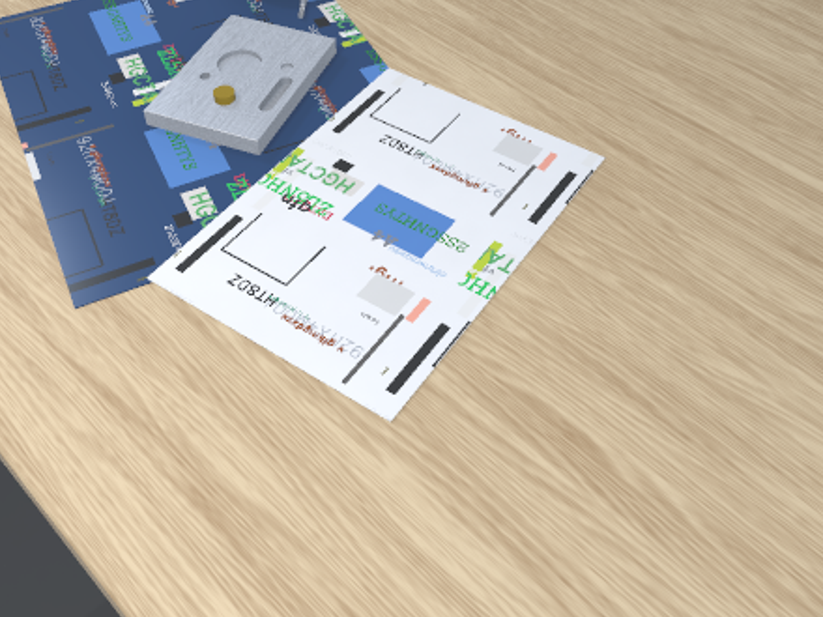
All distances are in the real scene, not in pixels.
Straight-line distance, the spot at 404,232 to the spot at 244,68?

0.23 m

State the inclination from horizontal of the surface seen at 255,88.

1 degree

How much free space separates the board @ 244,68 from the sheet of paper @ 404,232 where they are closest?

0.02 m

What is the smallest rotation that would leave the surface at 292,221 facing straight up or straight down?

0 degrees

